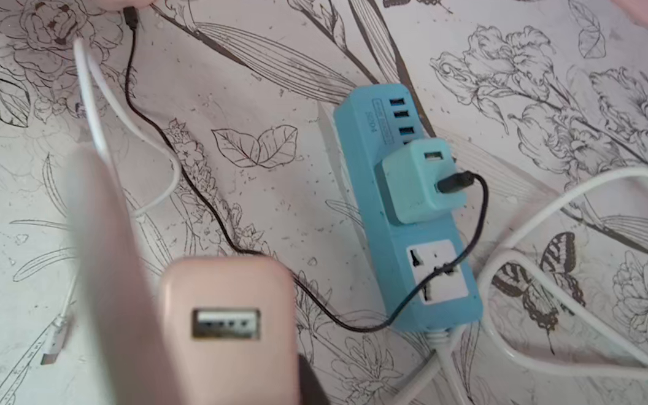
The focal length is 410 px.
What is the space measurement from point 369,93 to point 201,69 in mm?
128

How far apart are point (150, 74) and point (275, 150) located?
110 millimetres

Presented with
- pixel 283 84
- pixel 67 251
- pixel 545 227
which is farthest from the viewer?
pixel 545 227

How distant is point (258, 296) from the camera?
0.076 m

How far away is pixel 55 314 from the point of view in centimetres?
23.0

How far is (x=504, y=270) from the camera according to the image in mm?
354

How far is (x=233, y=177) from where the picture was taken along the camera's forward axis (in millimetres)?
291

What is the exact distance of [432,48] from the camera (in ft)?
1.270

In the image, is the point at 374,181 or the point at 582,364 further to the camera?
the point at 582,364

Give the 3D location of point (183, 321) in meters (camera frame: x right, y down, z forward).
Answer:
(-0.025, 0.019, 0.072)

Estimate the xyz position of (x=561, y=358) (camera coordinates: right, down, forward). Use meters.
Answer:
(0.156, 0.097, 0.352)

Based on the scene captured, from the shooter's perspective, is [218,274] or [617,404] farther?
[617,404]

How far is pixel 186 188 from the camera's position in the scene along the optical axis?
10.90 inches

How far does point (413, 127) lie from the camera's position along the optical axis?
0.321 m

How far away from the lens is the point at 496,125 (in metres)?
0.388

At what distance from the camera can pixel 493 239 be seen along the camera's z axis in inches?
14.08

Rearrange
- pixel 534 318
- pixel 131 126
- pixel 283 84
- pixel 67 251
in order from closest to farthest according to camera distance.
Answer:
pixel 67 251, pixel 131 126, pixel 283 84, pixel 534 318

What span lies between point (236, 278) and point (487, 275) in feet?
0.934

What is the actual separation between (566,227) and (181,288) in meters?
0.374

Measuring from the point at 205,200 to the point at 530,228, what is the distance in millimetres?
237

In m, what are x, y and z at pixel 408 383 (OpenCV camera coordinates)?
(0.048, 0.105, 0.301)

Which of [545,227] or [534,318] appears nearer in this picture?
[534,318]
